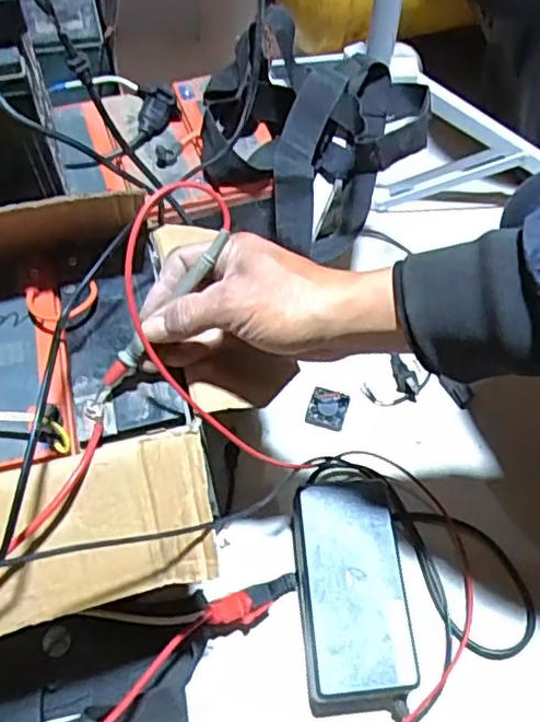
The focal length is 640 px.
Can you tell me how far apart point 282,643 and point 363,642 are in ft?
0.839

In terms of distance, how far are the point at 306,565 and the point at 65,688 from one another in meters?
0.210

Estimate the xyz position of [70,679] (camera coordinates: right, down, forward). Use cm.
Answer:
(-15.5, 24.9, 51.6)

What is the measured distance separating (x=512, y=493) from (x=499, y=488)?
1.4cm

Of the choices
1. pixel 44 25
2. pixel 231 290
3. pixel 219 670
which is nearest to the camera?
pixel 231 290

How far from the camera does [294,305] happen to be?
37.4cm

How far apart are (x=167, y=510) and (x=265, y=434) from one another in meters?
0.238

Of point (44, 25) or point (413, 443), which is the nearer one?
point (413, 443)

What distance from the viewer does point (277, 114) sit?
634 millimetres

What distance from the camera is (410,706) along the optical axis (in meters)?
0.500

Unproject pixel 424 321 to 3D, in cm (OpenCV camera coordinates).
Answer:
(8.7, -2.2, 35.3)

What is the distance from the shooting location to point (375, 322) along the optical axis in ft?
1.209

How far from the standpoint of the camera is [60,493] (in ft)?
1.318

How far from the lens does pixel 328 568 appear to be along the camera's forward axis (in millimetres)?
512

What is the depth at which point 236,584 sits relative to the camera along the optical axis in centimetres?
58.9

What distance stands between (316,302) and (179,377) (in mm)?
119

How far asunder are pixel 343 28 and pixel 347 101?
0.239m

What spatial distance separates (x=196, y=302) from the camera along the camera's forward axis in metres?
0.387

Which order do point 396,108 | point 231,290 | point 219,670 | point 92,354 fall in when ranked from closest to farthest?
1. point 231,290
2. point 92,354
3. point 396,108
4. point 219,670

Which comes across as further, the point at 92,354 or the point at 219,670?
the point at 219,670

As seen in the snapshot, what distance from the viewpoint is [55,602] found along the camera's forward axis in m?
0.408

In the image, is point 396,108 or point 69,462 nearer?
point 69,462

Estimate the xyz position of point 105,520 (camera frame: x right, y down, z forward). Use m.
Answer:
(-0.103, 0.100, 0.411)
